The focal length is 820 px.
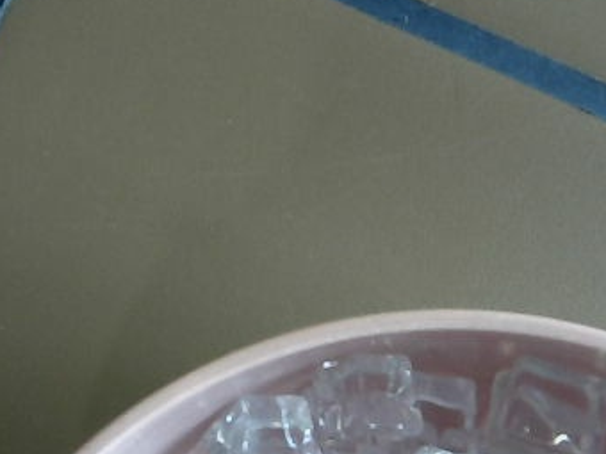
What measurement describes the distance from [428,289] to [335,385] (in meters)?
0.06

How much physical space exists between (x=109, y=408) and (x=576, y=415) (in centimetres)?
13.7

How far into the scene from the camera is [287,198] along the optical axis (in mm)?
250

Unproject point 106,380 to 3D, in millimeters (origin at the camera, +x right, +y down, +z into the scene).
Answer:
(-60, 47, 250)

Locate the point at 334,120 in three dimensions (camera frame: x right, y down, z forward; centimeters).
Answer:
(0.9, -3.2, 25.0)

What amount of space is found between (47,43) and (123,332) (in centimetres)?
9.2

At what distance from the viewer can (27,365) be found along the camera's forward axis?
251 millimetres

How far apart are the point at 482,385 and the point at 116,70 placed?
0.14 meters

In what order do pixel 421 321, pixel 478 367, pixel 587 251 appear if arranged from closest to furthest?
pixel 421 321, pixel 478 367, pixel 587 251

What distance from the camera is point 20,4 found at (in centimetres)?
25.5

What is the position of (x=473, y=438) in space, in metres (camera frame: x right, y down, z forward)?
(0.040, 0.050, 0.194)

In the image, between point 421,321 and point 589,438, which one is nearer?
point 421,321

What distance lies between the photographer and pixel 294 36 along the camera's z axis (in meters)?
0.25

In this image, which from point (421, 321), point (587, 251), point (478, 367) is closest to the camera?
point (421, 321)

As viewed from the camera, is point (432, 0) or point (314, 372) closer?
point (314, 372)

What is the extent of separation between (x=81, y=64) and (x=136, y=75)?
17 mm

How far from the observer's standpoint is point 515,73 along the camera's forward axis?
0.25 metres

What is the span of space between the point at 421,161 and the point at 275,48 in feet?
0.18

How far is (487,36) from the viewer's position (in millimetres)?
249

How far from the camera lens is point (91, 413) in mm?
249

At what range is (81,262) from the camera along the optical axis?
251mm

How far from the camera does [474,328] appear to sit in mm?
148

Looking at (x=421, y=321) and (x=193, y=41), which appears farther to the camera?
(x=193, y=41)
